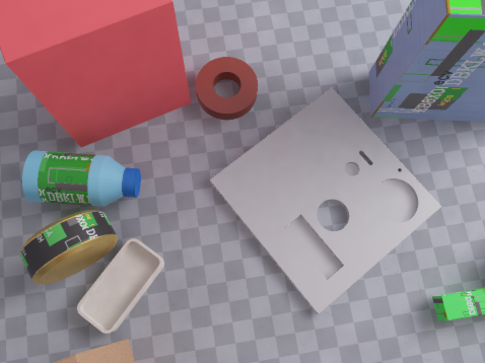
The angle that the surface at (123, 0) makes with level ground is 0°.
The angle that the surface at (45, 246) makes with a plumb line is 76°.
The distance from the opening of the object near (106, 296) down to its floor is 1.1 centimetres.
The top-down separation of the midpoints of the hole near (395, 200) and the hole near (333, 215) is 7.1 centimetres.
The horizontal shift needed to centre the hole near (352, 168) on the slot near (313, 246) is 9.6 centimetres.
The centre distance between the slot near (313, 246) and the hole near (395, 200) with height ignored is 10.3 centimetres.
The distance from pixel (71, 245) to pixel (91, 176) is 7.8 centimetres.
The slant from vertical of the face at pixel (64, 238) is 80°.
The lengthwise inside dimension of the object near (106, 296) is 8.5 centimetres.
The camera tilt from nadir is 15°.
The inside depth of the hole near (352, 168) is 0.5 centimetres.
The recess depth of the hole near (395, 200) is 0.6 centimetres.
